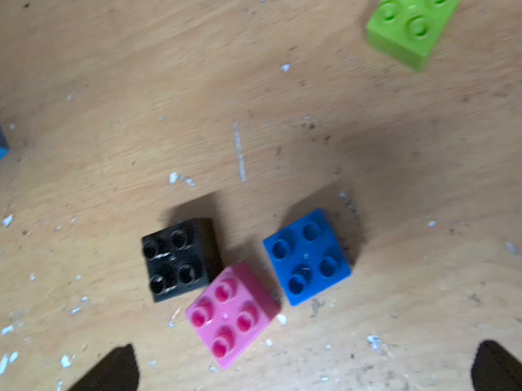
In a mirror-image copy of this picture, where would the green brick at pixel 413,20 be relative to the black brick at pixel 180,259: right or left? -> left
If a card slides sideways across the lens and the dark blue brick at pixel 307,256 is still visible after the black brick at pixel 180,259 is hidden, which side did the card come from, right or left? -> left
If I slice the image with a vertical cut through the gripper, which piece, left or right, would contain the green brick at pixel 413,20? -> right
